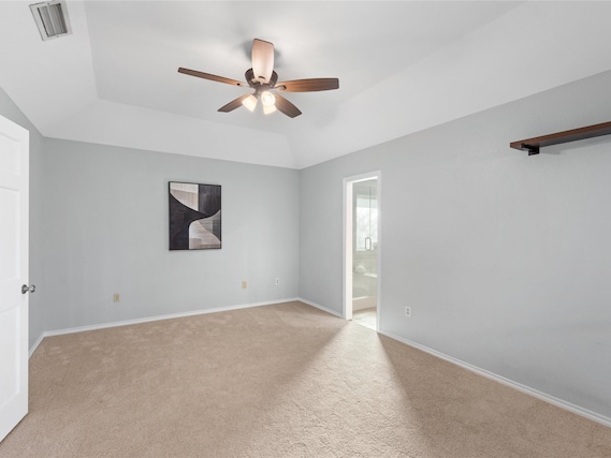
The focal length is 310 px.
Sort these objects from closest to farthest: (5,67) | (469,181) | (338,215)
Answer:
(5,67) < (469,181) < (338,215)

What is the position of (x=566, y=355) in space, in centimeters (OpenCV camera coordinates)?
(198, 96, 234)

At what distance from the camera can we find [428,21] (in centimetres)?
223

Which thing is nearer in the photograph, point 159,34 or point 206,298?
point 159,34

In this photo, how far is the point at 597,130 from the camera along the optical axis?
2.02m

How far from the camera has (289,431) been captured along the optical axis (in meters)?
2.05

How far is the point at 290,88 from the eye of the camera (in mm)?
2528

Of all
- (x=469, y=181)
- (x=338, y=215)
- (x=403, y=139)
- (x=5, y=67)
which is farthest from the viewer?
(x=338, y=215)

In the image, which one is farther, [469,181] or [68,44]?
[469,181]

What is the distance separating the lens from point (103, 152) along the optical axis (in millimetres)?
4072

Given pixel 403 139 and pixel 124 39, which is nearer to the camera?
pixel 124 39

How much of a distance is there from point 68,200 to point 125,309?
5.29ft

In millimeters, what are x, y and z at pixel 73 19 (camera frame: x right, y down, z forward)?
(-1634, -1475, 2137)

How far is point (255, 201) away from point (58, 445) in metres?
3.87

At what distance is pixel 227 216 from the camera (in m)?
4.96

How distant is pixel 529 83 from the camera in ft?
8.12

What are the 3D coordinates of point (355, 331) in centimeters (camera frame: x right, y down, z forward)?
(66, 135, 402)

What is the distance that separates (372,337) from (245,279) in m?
2.33

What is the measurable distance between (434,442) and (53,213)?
4.64 meters

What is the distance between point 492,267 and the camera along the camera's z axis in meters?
2.83

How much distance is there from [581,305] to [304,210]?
395 cm

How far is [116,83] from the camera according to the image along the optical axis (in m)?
3.23

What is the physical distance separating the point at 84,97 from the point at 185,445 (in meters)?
3.60
